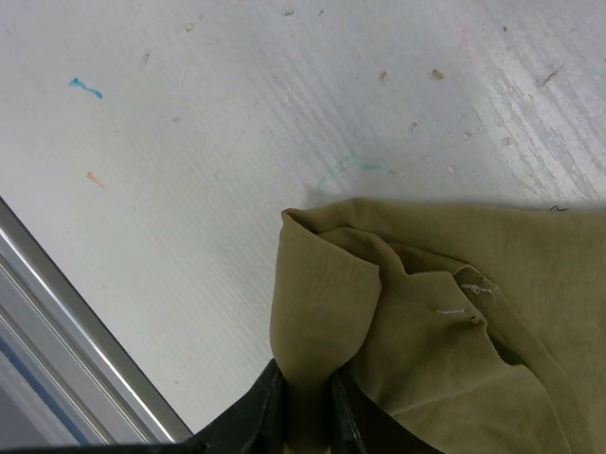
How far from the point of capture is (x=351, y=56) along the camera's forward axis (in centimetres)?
10.8

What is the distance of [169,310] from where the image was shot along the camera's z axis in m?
0.188

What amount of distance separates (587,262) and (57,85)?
0.643ft

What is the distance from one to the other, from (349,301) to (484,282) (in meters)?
0.043

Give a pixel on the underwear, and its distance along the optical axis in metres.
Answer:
(455,332), 0.118 metres

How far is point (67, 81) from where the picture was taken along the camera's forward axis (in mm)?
142

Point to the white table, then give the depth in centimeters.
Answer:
[189,142], 13.8 centimeters

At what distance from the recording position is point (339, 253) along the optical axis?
0.110 metres

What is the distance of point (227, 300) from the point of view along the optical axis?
0.173 m

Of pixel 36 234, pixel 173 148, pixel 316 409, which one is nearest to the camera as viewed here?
pixel 316 409

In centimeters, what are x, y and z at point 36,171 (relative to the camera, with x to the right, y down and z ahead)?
(-12.6, -2.8, 17.0)

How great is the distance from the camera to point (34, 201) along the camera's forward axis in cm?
17.9

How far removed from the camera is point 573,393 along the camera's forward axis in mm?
122

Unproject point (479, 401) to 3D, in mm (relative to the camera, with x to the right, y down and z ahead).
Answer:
(57, 57, 125)

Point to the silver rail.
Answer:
(76, 323)

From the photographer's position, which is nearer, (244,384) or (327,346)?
(327,346)

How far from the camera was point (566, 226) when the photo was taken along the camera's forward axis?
0.352 ft

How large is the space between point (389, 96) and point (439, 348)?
0.081 m

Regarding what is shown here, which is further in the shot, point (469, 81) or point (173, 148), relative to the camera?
point (173, 148)

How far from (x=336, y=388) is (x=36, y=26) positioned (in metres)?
0.162
